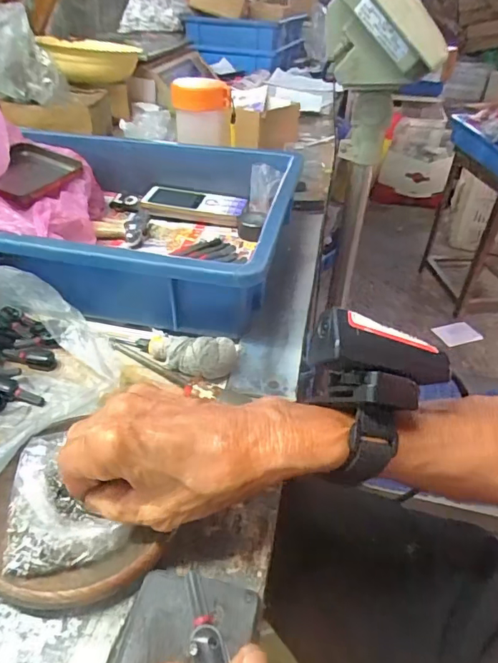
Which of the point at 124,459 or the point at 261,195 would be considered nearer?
the point at 124,459

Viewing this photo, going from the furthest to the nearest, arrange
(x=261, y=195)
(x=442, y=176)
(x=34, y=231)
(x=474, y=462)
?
(x=442, y=176)
(x=261, y=195)
(x=34, y=231)
(x=474, y=462)

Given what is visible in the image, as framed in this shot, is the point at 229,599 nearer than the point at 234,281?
Yes

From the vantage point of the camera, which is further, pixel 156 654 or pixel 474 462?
pixel 474 462

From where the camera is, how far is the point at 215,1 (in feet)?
4.403

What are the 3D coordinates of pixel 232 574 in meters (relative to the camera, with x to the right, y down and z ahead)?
(-0.008, 0.127, 0.256)

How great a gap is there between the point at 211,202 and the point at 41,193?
185 mm

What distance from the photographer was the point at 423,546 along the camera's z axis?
1.166 feet

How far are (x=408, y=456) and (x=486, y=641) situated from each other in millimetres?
157

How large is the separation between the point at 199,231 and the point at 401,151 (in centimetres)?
187.8

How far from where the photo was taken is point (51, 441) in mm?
275

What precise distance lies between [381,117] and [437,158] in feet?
5.436

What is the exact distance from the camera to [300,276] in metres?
0.491

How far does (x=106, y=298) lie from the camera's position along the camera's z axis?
1.315ft

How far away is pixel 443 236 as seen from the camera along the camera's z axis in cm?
208.5

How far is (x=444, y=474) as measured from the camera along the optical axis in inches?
10.39

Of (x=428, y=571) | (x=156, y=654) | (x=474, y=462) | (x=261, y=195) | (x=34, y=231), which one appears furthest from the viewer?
(x=261, y=195)

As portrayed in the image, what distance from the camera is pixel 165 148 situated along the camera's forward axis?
0.584 m

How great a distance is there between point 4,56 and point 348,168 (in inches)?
20.70

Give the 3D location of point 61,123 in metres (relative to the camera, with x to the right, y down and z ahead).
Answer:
(-0.303, -0.335, 0.789)

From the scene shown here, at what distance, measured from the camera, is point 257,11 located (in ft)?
4.477

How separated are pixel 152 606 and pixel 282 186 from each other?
14.55 inches

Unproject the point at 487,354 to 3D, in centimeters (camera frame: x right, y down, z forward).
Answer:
(70.8, 6.9, 145.2)
